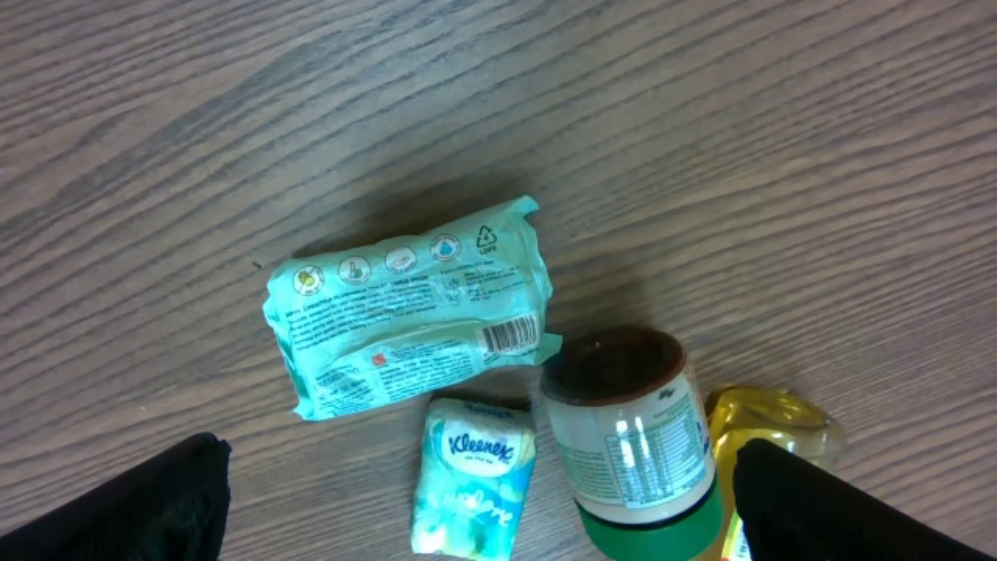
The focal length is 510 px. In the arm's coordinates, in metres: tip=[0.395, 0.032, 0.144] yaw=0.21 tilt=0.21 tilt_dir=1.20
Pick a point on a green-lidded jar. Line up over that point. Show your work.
Green-lidded jar: pixel (620, 395)
Going straight down, the gripper lands at: (461, 285)
Offset right in the image ≈ 0.059 m
Offset up in the image ≈ -0.035 m
Image right, in the arm's axes = (cos(yaw), sin(yaw)) = (cos(0.21), sin(0.21)) = (0.978, 0.208)
Image up, in the arm's axes = (-sin(yaw), cos(yaw)) = (-0.208, 0.978)
Move = offset right × image right + offset up × image up = 0.059 × (0.978, 0.208) + (-0.035) × (-0.208, 0.978) = (0.065, -0.022) m
Target = tip + move = (0.395, 0.032) + (0.065, -0.022) = (0.460, 0.010) m
Length of the move = √(0.065² + (-0.022)²) = 0.069 m
Lined up to begin with (within 0.02 m)? 0.069 ≥ 0.02, so no
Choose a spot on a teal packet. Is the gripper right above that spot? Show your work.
Teal packet: pixel (407, 312)
Going straight down, the gripper lands at: (461, 285)
Offset right in the image ≈ -0.023 m
Offset up in the image ≈ -0.012 m
Image right, in the arm's axes = (cos(yaw), sin(yaw)) = (cos(0.21), sin(0.21)) = (0.978, 0.208)
Image up, in the arm's axes = (-sin(yaw), cos(yaw)) = (-0.208, 0.978)
Move = offset right × image right + offset up × image up = -0.023 × (0.978, 0.208) + (-0.012) × (-0.208, 0.978) = (-0.020, -0.017) m
Target = tip + move = (0.395, 0.032) + (-0.020, -0.017) = (0.375, 0.015) m
Length of the move = √((-0.020)² + (-0.017)²) = 0.026 m
Lined up (within 0.02 m)? 0.026 ≥ 0.02, so no
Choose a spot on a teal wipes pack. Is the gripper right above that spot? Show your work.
Teal wipes pack: pixel (479, 446)
Going straight down, the gripper lands at: (461, 285)
Offset right in the image ≈ 0.007 m
Offset up in the image ≈ -0.076 m
Image right, in the arm's axes = (cos(yaw), sin(yaw)) = (cos(0.21), sin(0.21)) = (0.978, 0.208)
Image up, in the arm's axes = (-sin(yaw), cos(yaw)) = (-0.208, 0.978)
Move = offset right × image right + offset up × image up = 0.007 × (0.978, 0.208) + (-0.076) × (-0.208, 0.978) = (0.023, -0.073) m
Target = tip + move = (0.395, 0.032) + (0.023, -0.073) = (0.418, -0.041) m
Length of the move = √(0.023² + (-0.073)²) = 0.077 m
Lined up (within 0.02 m)? 0.077 ≥ 0.02, so no
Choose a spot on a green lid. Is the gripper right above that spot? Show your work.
Green lid: pixel (683, 532)
Going straight down, the gripper lands at: (461, 285)
Offset right in the image ≈ 0.088 m
Offset up in the image ≈ -0.095 m
Image right, in the arm's axes = (cos(yaw), sin(yaw)) = (cos(0.21), sin(0.21)) = (0.978, 0.208)
Image up, in the arm's axes = (-sin(yaw), cos(yaw)) = (-0.208, 0.978)
Move = offset right × image right + offset up × image up = 0.088 × (0.978, 0.208) + (-0.095) × (-0.208, 0.978) = (0.106, -0.075) m
Target = tip + move = (0.395, 0.032) + (0.106, -0.075) = (0.501, -0.043) m
Length of the move = √(0.106² + (-0.075)²) = 0.130 m
Lined up (within 0.02 m)? 0.130 ≥ 0.02, so no
